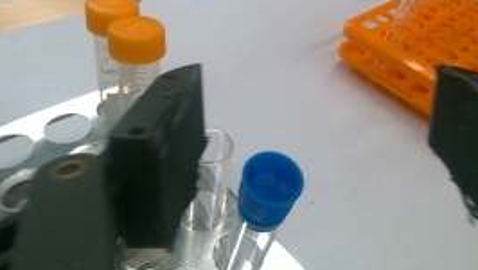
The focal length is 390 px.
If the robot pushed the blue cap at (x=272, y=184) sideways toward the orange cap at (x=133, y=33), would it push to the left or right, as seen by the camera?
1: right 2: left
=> 2
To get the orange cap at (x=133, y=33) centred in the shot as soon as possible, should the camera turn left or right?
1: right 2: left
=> 2
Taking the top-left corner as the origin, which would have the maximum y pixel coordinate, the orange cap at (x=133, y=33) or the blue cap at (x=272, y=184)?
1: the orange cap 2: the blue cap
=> 2
